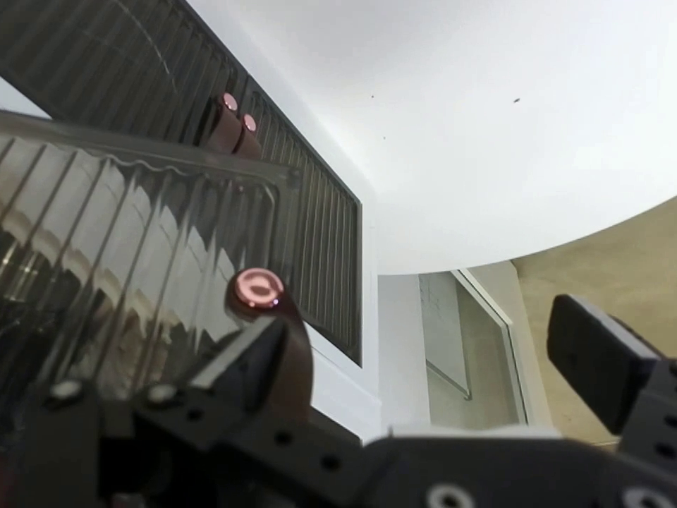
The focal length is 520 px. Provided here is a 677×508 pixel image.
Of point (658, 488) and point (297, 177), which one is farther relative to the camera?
point (297, 177)

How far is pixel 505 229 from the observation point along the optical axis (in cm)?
67.5

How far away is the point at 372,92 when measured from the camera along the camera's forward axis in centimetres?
53.4

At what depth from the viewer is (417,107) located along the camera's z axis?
546 millimetres

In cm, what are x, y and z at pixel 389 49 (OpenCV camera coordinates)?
(4.8, -19.6, 50.0)

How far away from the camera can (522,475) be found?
89mm

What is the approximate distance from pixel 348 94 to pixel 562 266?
59.91 inches

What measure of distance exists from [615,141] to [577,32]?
13.7 centimetres

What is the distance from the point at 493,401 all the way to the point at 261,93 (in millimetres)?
1205

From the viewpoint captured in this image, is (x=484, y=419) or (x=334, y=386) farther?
(x=484, y=419)

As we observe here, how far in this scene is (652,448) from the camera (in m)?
0.09

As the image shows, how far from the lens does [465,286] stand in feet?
4.78

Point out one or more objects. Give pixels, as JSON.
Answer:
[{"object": "reddish-brown strap handle", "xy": [290, 373]}]

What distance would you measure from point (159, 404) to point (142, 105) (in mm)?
297

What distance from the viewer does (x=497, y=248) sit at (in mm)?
703

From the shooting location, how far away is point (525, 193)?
2.052ft

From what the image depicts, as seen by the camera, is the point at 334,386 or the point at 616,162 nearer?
the point at 334,386

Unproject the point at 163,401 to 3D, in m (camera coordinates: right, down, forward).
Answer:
(-0.037, 0.031, 0.106)
